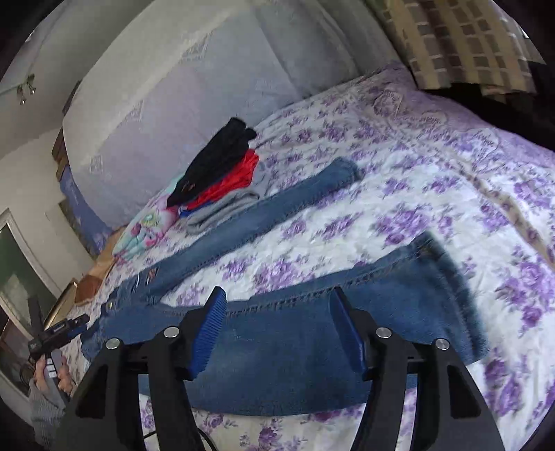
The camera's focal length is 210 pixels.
The range from the camera to pixel (458, 255) is 14 cm.
The depth at pixel (318, 408) is 11 cm.
The z-distance from the camera to pixel (360, 130) is 53 cm.
Of pixel (340, 371) and pixel (112, 246), the one nearer the lens is pixel (340, 371).
Pixel (313, 177) appears at a camera distance of 40 cm.
The depth of pixel (374, 112) is 54 cm.
